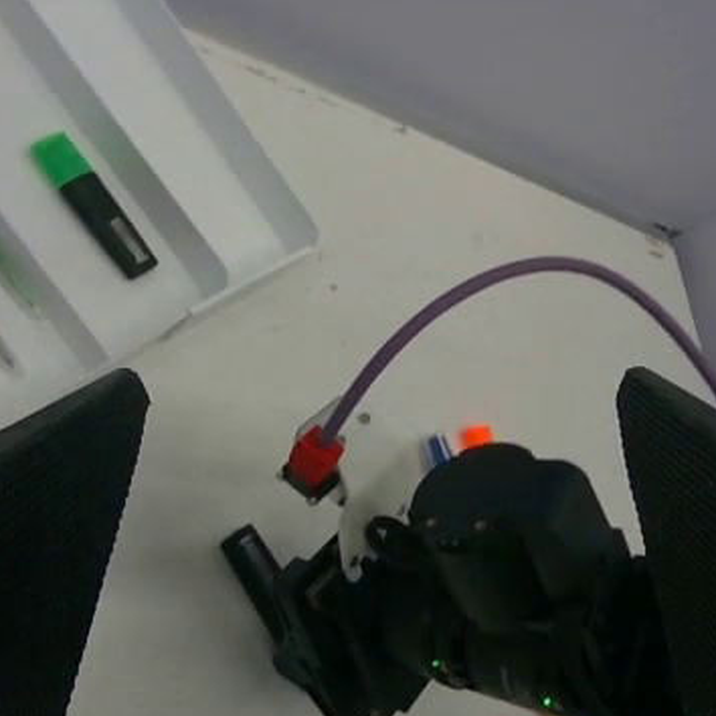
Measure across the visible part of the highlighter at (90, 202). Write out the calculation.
Physical size ≈ 10.7 cm
Edges: (44, 138), (142, 274)
Size in the image = √((142 - 44)² + (274 - 138)²) = 168 px
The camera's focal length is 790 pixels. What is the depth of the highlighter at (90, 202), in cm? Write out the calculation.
Distance from the camera = focal length · physical size / size in the image = 790 · 10.7 / 168 = 50.3 cm
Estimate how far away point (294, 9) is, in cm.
68.1
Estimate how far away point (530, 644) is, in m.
0.320
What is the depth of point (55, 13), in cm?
56.3
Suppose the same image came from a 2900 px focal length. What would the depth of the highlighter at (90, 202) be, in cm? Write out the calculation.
Distance from the camera = focal length · physical size / size in the image = 2900 · 10.7 / 168 = 184.7 cm
